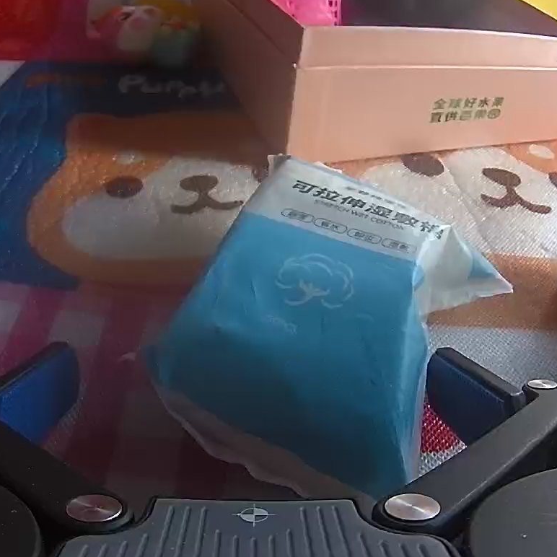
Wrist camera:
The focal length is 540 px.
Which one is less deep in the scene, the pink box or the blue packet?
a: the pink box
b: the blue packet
b
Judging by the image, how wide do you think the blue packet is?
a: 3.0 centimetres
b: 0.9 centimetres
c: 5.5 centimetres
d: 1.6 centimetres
c
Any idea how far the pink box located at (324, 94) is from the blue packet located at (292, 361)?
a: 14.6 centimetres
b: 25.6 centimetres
a
